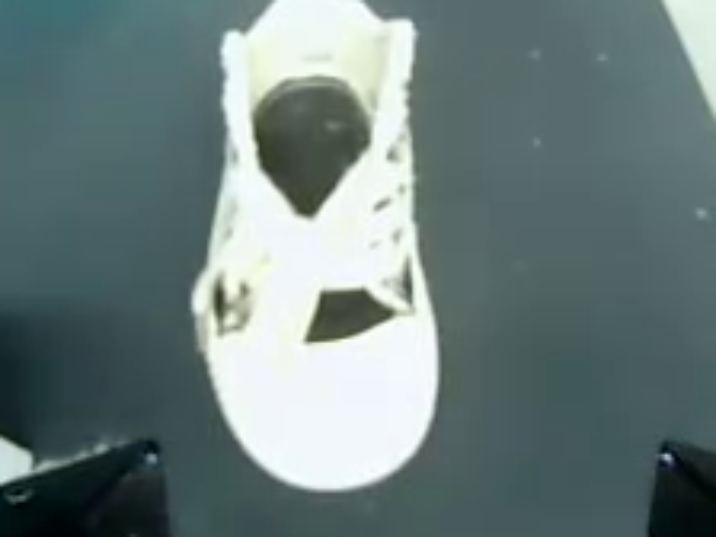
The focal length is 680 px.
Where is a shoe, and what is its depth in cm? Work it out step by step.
Position in the image: (311, 295)
Opposite edges: (211, 248), (415, 233)
Size in pixels = √((415 - 211)² + (248 - 233)²) = 205 px
Real size ≈ 8.0 cm
Distance = focal length · real size / size in pixels = 680 · 8.0 / 205 = 26.5 cm
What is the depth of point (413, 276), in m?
0.275
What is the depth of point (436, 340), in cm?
31.0
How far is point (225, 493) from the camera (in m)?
0.266
